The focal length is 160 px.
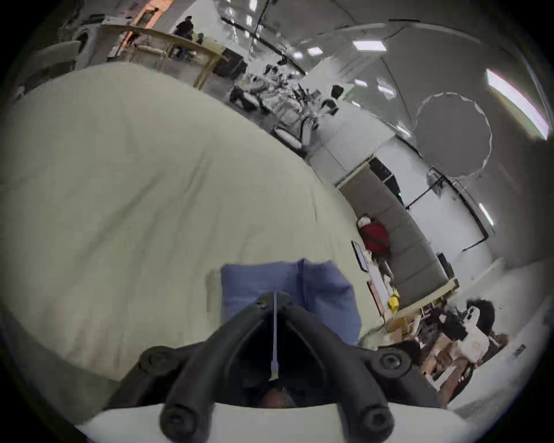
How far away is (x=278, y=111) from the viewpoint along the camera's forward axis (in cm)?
370.3

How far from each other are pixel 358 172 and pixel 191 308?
149.9 cm

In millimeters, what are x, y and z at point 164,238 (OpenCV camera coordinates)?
(-143, 21, 175)

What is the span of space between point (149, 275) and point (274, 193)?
37.8 cm

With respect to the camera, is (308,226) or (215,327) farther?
(308,226)

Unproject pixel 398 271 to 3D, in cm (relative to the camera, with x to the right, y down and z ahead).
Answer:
(73.8, 30.1, 78.9)

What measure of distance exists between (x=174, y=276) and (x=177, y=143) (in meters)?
0.296

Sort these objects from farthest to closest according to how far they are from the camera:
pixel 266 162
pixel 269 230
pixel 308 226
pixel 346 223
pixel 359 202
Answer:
pixel 359 202, pixel 346 223, pixel 266 162, pixel 308 226, pixel 269 230

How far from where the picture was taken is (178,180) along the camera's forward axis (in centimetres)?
24.6

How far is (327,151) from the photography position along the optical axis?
10.125 feet

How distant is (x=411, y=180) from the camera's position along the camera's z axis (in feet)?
16.673

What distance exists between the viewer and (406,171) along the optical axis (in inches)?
206.85

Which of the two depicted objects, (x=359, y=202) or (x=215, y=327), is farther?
(x=359, y=202)

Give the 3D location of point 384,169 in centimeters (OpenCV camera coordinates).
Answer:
(286.4, -140.9, 365.4)

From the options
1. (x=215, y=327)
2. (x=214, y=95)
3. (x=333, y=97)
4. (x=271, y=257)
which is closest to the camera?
(x=215, y=327)

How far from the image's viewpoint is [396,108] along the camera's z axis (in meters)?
5.271

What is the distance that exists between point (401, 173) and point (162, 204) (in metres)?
7.765

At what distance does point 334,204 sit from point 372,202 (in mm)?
426

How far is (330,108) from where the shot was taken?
1973 millimetres

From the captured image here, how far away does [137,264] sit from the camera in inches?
5.25

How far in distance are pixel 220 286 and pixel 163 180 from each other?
19.1 centimetres

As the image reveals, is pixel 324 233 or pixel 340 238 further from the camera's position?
pixel 340 238

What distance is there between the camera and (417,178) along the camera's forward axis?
4.919m
